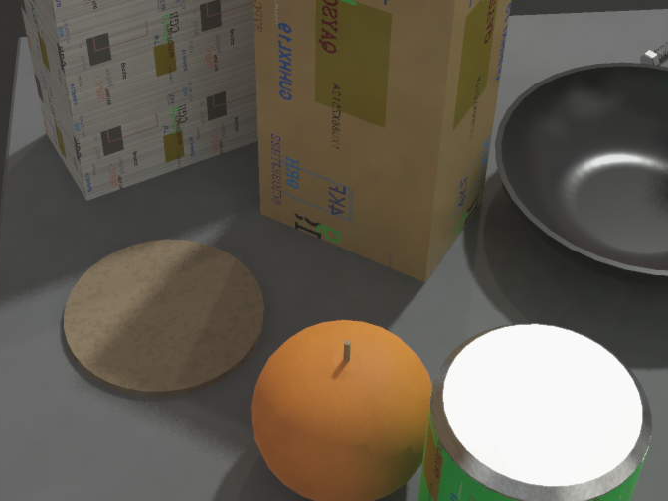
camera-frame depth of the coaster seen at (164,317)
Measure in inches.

22.8

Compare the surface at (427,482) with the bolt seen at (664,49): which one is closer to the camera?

surface at (427,482)

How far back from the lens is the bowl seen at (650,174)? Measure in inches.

25.6

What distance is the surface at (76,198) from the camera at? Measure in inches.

25.1

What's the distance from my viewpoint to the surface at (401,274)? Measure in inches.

23.8

